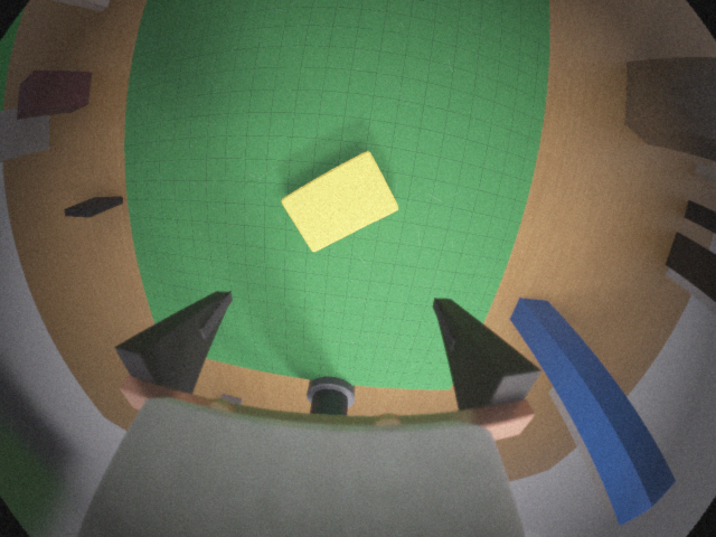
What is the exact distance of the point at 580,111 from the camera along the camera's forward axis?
873 mm

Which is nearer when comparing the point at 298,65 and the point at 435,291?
the point at 298,65

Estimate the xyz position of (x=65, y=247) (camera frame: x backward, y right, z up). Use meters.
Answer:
(-1.279, -2.582, 0.183)

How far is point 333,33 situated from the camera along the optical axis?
0.710 ft

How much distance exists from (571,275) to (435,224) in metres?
1.607

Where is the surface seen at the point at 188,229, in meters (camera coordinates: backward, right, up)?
(-0.326, -0.246, 0.056)

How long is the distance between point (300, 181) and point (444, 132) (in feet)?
0.594

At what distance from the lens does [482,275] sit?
349mm

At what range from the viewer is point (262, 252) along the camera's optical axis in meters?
0.340

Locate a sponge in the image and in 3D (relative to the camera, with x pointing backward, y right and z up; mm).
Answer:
[340,201], at (-280, -19, 72)

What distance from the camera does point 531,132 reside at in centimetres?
25.7

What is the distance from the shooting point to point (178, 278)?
14.24 inches

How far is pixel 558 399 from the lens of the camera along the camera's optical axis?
65.60 inches

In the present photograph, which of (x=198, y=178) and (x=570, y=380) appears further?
(x=570, y=380)

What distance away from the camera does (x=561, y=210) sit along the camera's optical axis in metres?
1.130

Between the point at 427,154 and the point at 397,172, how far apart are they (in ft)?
0.139

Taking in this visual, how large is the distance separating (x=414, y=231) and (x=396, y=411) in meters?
1.935

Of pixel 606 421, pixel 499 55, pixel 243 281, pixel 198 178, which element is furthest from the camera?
pixel 606 421
